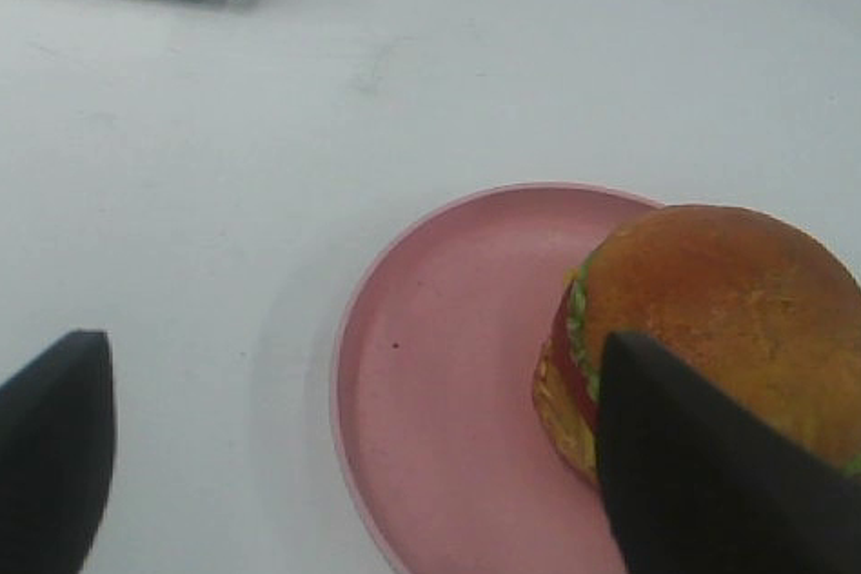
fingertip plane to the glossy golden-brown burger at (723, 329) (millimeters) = 158
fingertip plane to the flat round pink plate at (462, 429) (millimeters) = 203
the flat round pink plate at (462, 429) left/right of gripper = right
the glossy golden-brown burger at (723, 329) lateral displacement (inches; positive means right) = 4.9
